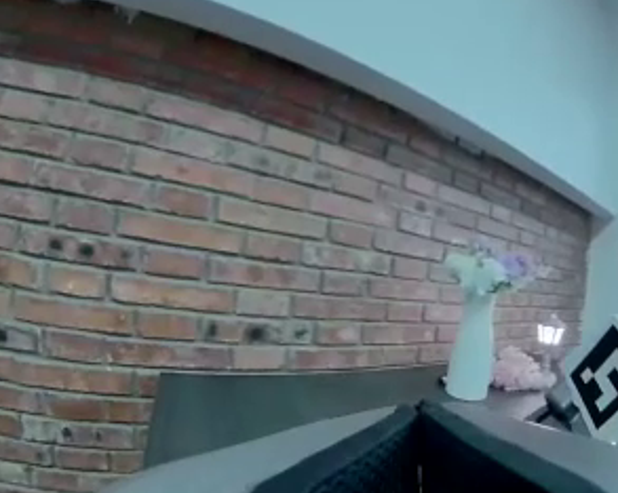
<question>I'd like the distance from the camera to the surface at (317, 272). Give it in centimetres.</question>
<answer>71.7</answer>
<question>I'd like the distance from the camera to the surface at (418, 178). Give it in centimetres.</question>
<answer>81.2</answer>
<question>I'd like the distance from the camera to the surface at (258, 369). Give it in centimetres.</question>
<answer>67.0</answer>
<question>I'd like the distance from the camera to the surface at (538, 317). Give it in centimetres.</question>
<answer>100.6</answer>
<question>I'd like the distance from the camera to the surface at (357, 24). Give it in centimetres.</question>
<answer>59.7</answer>
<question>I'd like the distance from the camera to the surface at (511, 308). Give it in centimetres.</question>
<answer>94.4</answer>
